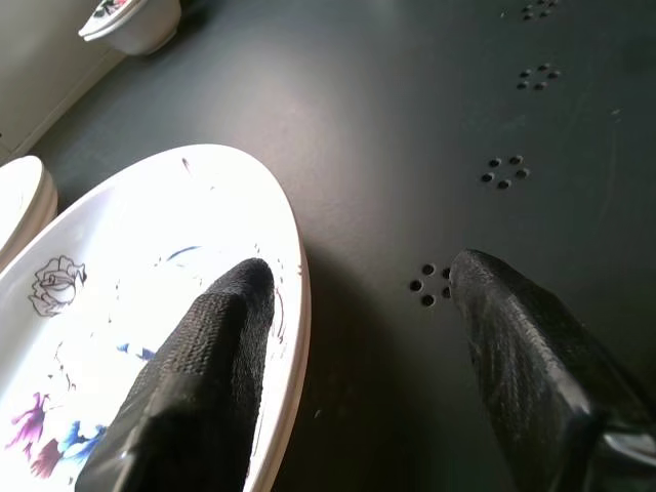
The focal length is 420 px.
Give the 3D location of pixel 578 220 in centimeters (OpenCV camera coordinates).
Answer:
(8.1, -0.7, 13.3)

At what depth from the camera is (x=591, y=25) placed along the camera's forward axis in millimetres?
177

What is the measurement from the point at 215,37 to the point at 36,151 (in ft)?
0.924

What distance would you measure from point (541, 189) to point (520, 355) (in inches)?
3.80

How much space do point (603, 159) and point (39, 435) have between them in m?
0.256

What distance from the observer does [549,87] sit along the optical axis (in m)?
0.170

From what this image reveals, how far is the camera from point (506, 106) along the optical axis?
0.575 feet

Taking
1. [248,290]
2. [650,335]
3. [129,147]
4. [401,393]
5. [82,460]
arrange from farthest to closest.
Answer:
[129,147]
[82,460]
[401,393]
[650,335]
[248,290]

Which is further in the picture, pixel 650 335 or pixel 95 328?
pixel 95 328

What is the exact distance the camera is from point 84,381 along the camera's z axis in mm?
194

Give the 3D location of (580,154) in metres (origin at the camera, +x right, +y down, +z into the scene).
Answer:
(0.090, -0.031, 0.146)

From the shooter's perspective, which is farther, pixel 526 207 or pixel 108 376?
pixel 108 376

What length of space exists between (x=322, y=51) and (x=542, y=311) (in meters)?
0.261

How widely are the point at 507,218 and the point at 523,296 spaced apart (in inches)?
3.08

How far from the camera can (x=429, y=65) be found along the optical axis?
21.7 centimetres

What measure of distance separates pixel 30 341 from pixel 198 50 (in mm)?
320

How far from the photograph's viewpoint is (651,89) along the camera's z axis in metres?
0.147

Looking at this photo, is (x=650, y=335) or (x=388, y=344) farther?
(x=388, y=344)

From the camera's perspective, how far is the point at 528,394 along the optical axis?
67mm

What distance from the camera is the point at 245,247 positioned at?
185 mm

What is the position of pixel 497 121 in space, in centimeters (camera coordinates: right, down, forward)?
(7.2, -5.1, 17.3)

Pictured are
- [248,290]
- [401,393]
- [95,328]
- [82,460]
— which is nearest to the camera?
[248,290]

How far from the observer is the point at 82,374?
0.647 ft
